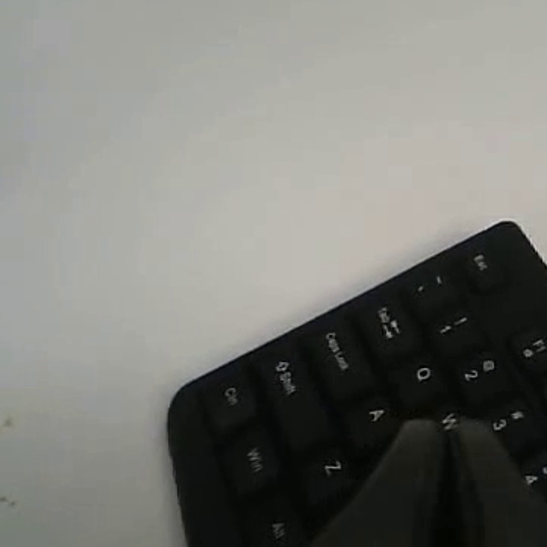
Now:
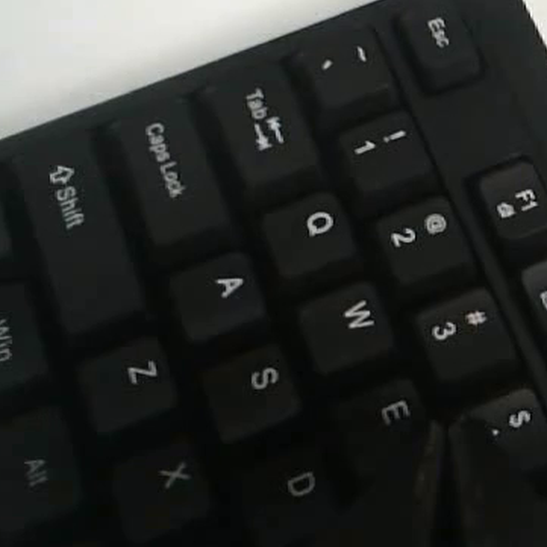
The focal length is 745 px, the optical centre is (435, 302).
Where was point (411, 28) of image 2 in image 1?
[465, 262]
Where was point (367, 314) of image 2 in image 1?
[454, 420]
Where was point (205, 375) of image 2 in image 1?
[367, 464]
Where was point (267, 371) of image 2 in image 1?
hidden
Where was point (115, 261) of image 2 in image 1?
[314, 408]
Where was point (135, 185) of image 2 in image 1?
[321, 367]
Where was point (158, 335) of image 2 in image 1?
[339, 446]
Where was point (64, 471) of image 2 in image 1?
[294, 526]
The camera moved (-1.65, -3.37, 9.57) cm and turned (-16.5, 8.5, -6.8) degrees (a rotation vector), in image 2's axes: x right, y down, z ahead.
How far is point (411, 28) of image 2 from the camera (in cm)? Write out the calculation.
In image 1: (465, 262)
Lens distortion: small
Corrected for the turn = (465, 262) rotated by (16.5, -8.5, 6.8) degrees = (370, 34)
Parallax in x = 370 - 411 = -41 px
Pixels from centre = 370 - 435 = -65 px
Depth = (focal length * move right - pixels from centre * move ahead) / parallax = (745 * (-1.65) - (-65) * 9.57) / (-41) = (-1229.25 - (-622.05)) / (-41) = -607.2 / (-41) = 14.8 cm
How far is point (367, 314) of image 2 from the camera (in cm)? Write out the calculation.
In image 1: (454, 420)
Lens distortion: small
Corrected for the turn = (454, 420) rotated by (16.5, -8.5, 6.8) degrees = (341, 199)
Parallax in y = 199 - 314 = -115 px
Pixels from centre = 199 - 302 = -103 px
Depth = (focal length * move down - pixels from centre * move ahead) / parallax = (745 * (-3.37) - (-103) * 9.57) / (-115) = (-2510.65 - (-985.71)) / (-115) = -1524.94 / (-115) = 13.3 cm
